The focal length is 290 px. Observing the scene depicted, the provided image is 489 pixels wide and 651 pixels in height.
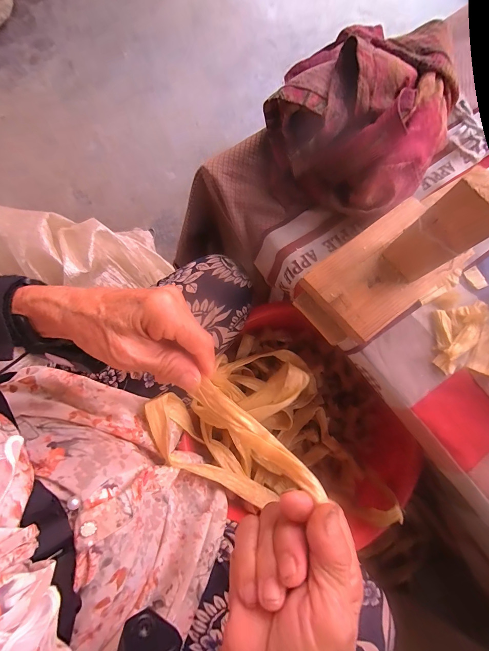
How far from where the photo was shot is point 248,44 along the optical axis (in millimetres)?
962

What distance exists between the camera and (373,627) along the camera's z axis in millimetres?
274

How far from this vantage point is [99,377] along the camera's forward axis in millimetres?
316

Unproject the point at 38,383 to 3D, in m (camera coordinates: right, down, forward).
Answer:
(-0.219, 0.062, 0.306)

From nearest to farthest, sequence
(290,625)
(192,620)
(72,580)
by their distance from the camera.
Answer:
(290,625), (72,580), (192,620)

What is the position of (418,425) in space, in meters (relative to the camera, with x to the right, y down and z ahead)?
(0.180, 0.104, 0.299)

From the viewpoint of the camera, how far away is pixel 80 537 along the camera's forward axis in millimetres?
220

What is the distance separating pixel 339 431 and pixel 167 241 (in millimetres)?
621

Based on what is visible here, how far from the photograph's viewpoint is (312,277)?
285 mm

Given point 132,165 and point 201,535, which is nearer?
point 201,535

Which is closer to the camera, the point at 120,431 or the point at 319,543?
the point at 319,543

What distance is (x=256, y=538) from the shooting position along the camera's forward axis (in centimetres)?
17.7

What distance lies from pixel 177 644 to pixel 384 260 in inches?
13.20

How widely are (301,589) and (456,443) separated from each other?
22.5 centimetres

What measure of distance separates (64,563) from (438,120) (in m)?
0.516

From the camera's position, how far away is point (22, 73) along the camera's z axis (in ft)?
2.865

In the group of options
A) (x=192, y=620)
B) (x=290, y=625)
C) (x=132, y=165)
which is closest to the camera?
(x=290, y=625)

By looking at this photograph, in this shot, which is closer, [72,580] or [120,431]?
[72,580]

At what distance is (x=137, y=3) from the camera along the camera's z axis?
962mm

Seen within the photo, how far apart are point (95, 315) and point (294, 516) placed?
0.563 ft

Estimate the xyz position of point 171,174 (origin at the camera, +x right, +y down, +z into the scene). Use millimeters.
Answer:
(-203, -421, 801)

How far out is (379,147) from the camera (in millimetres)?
265

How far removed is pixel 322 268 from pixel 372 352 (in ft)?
0.352
